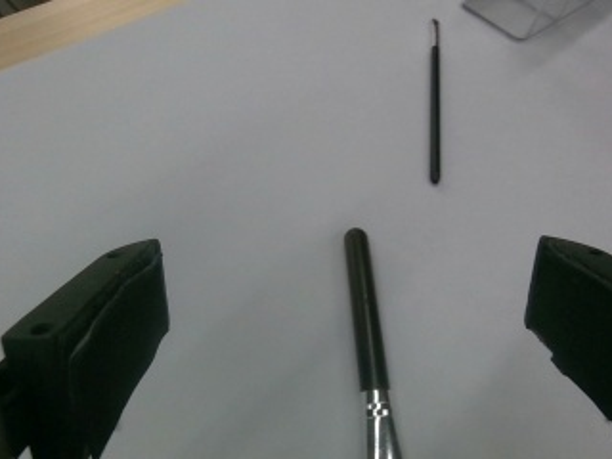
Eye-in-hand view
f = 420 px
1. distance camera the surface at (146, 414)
Roughly 165 mm.
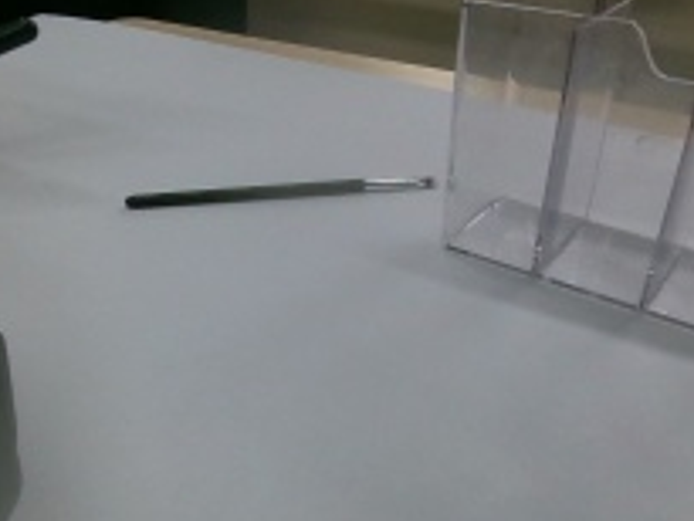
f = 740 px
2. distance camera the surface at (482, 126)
Roughly 280 mm.
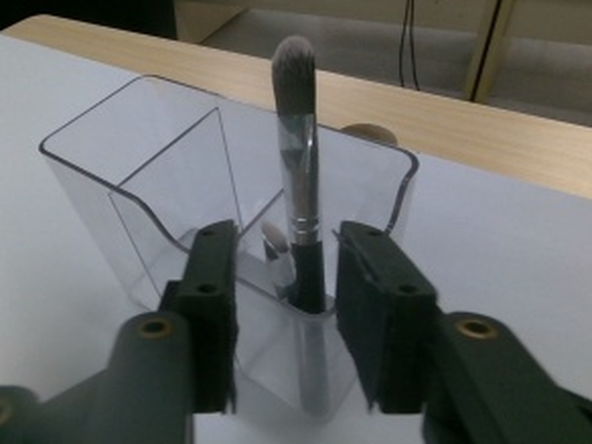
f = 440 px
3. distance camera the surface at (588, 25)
Roughly 1155 mm.
